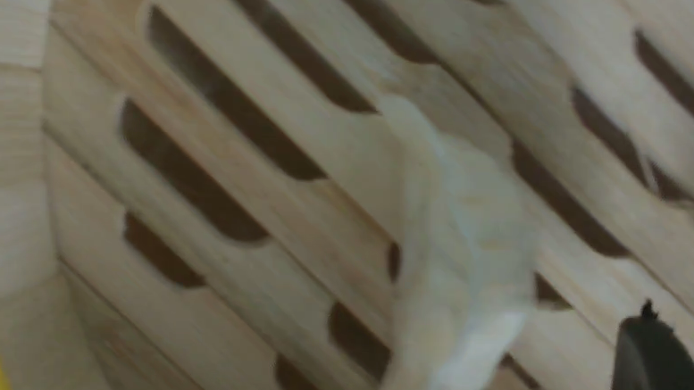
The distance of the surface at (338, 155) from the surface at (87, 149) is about 4 cm.
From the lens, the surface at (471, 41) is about 14 cm away.
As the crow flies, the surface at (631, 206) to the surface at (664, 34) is 3 cm.
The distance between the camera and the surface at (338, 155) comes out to 14 cm.
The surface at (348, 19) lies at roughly 14 cm from the camera.
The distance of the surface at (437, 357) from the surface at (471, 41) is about 5 cm.
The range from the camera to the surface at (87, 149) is 14 cm.
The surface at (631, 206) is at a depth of 14 cm.
